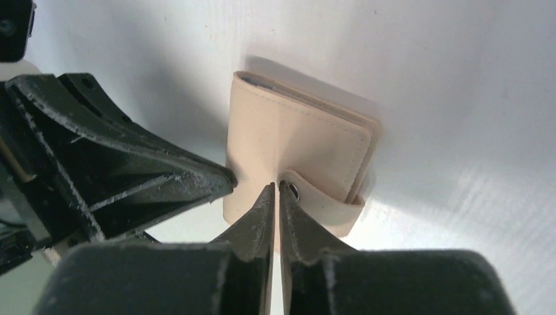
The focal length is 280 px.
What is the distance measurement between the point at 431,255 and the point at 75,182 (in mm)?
179

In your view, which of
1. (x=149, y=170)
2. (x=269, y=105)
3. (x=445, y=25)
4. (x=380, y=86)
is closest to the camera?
(x=445, y=25)

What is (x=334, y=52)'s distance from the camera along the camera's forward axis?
0.397 ft

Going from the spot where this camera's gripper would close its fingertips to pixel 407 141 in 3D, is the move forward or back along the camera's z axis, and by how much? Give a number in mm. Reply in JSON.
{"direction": "back", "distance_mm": 29}

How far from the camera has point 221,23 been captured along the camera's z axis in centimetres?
14.5

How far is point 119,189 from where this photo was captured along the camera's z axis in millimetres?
165

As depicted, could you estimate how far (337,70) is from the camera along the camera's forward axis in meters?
0.123

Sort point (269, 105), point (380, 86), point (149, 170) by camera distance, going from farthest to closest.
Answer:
1. point (149, 170)
2. point (269, 105)
3. point (380, 86)

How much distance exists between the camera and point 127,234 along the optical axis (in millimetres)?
164

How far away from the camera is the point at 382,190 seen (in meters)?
0.137

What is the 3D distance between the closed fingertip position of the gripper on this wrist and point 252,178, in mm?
22

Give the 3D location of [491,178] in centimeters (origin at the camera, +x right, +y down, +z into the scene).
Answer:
(8.3, 0.8, 10.9)

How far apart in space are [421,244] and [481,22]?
99 millimetres

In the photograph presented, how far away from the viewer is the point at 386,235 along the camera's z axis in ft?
0.484

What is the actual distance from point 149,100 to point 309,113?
0.136 metres

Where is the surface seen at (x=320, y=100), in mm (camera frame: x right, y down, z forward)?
(19, -26, 131)

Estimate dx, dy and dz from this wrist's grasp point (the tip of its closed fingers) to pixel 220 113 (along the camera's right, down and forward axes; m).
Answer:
(-0.035, -0.044, 0.025)

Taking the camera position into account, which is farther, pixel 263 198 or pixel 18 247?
pixel 18 247

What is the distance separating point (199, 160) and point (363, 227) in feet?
0.329

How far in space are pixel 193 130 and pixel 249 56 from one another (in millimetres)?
75

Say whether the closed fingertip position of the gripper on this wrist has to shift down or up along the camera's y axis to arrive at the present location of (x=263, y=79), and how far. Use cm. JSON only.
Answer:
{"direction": "up", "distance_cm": 5.7}

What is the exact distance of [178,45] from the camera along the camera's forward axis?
0.168m

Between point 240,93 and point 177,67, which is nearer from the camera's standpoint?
point 240,93

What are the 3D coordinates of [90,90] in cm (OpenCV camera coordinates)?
(-11.8, -4.1, 17.3)

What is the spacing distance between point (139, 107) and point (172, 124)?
0.037 metres

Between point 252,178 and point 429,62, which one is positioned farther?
point 252,178

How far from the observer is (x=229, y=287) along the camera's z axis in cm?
3.1
